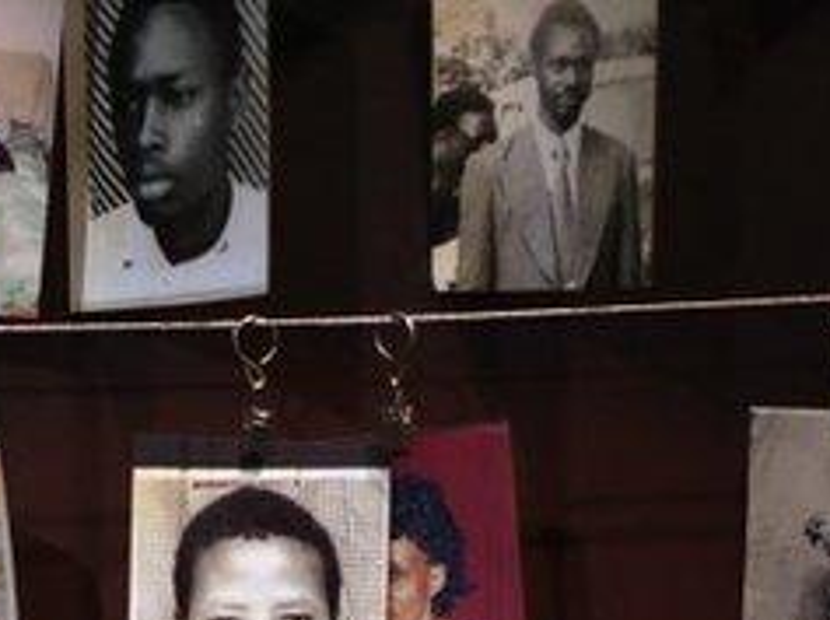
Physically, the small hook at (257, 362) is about 0.2 feet in length.
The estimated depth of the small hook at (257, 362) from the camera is 4.1 feet.
